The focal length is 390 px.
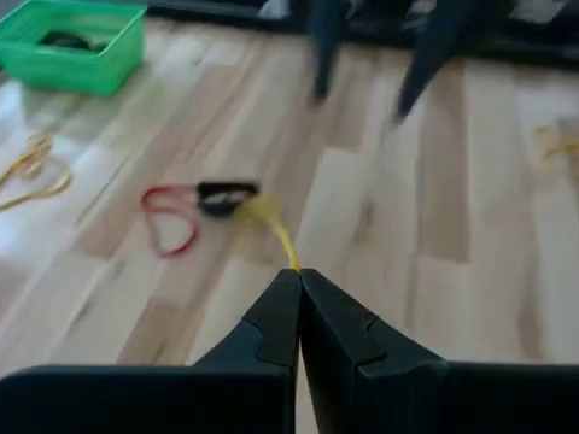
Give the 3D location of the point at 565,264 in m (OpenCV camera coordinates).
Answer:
(0.207, 0.036, 0.304)

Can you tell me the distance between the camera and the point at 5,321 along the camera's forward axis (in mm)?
259

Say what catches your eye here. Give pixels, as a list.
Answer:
- thin yellow rubber band (275, 229)

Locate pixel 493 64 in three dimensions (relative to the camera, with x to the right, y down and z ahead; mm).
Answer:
(243, -182, 479)

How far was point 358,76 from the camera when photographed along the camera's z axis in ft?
1.507

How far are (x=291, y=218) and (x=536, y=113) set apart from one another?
293 millimetres

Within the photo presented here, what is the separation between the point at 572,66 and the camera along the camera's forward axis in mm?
468

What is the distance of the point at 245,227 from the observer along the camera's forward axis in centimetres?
31.8

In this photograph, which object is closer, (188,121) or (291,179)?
(291,179)

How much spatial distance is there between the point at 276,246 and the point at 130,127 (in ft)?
0.691

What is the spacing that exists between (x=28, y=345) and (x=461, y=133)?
413 millimetres

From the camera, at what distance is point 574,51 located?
0.467m

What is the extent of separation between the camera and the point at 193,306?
0.272 meters

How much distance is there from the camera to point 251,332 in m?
0.068

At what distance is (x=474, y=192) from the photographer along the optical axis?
34.9cm

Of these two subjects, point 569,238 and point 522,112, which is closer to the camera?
point 569,238

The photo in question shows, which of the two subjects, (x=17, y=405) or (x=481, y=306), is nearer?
(x=17, y=405)

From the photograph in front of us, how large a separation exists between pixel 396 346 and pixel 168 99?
1.374 ft
